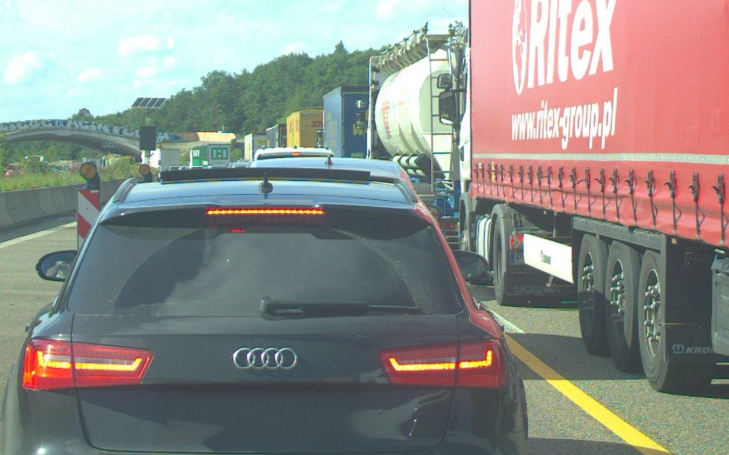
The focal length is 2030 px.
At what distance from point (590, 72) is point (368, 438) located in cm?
986

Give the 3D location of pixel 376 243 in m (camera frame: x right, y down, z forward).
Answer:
(0.04, 0.05, 6.62)

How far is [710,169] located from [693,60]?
2.94ft

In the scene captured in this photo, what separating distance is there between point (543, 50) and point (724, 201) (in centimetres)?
748

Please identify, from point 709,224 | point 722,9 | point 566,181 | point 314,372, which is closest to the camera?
point 314,372

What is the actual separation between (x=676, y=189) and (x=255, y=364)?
260 inches

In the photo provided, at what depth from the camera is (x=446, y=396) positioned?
6485 millimetres

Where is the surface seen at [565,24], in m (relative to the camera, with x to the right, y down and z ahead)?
(1.77, -1.78, 17.88)

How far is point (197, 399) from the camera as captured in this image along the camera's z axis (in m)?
6.38

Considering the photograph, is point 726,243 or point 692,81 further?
point 692,81

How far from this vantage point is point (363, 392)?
6442 mm

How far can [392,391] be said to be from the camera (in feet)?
21.0

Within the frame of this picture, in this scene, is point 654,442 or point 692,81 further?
point 692,81

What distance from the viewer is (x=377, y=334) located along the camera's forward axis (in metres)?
6.44

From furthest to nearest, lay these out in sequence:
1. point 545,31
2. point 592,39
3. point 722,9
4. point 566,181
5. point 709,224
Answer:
point 545,31 > point 566,181 > point 592,39 > point 709,224 > point 722,9

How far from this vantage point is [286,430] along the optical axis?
6509mm

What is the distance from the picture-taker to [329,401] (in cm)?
642

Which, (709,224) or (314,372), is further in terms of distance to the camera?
(709,224)

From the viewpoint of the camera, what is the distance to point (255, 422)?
21.1 feet

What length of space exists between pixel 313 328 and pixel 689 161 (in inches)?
250

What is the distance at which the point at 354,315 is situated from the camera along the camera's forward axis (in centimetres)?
707

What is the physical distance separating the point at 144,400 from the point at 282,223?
0.88 m

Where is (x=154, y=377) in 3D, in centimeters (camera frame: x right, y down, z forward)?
(-67, 48, 649)
